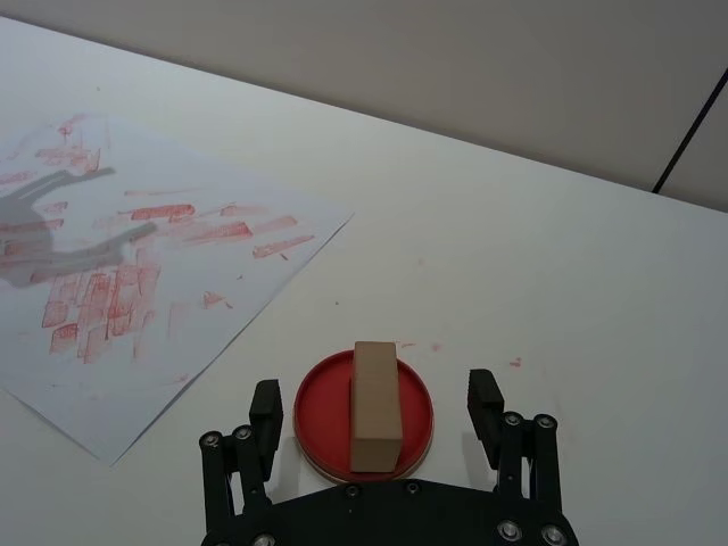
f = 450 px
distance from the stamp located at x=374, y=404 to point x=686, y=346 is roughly 20.4 cm
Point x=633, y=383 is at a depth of 23.9 cm.
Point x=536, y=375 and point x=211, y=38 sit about 46.1 cm from each other.
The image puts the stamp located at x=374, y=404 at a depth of 18.0 cm.
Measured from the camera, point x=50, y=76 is 45.6 cm away.
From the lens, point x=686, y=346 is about 26.2 cm away.
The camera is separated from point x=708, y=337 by 26.8 cm.
